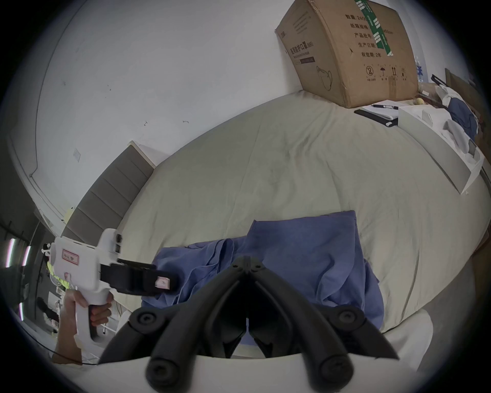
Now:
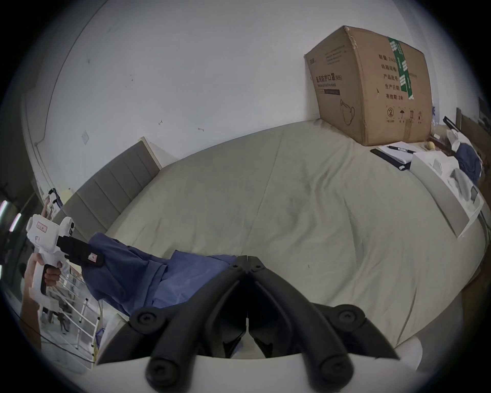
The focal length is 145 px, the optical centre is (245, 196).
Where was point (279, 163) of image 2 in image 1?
[261, 138]
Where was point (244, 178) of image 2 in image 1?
[228, 159]
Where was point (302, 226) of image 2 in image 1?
[283, 194]
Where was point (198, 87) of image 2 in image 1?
[174, 82]
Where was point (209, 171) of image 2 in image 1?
[196, 159]
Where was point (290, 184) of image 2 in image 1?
[271, 156]
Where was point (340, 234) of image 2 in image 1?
[324, 197]
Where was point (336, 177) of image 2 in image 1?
[318, 141]
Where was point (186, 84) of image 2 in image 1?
[162, 81]
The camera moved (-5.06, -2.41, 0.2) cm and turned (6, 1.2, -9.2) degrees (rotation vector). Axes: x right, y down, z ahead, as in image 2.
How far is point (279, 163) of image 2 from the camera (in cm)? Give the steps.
In image 1: (261, 138)
Lens distortion: small
Without the rotation = (261, 138) rotated by (-6, -1.2, 9.2) degrees = (265, 158)
Disparity in x = 265 - 279 = -14 px
Pixels from centre = 265 - 245 = 20 px
Depth = (focal length × move right - pixels from centre × move ahead) / disparity = (145 × (-5.06) - 20 × 0.2) / (-14) = (-733.7 - 4) / (-14) = -737.7 / (-14) = 52.7 cm
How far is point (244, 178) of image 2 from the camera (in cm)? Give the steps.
In image 1: (228, 159)
Lens distortion: small
Without the rotation = (228, 159) rotated by (-6, -1.2, 9.2) degrees = (230, 172)
Disparity in x = 230 - 244 = -14 px
Pixels from centre = 230 - 245 = -15 px
Depth = (focal length × move right - pixels from centre × move ahead) / disparity = (145 × (-5.06) - (-15) × 0.2) / (-14) = (-733.7 - (-3)) / (-14) = -730.7 / (-14) = 52.2 cm
